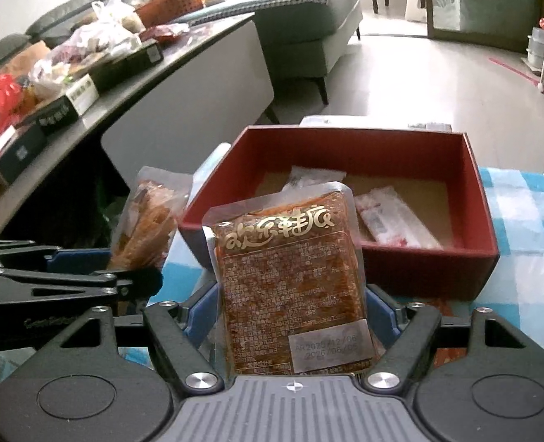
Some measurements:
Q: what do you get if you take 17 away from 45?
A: 45 minus 17 is 28.
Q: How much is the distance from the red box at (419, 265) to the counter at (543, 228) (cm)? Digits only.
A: 19.8
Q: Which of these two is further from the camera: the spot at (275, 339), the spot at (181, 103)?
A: spot at (181, 103)
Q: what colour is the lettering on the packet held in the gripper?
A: the lettering is gold.
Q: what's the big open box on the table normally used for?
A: holding or storing things
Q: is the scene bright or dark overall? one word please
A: bright
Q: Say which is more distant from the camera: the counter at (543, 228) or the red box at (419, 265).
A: counter
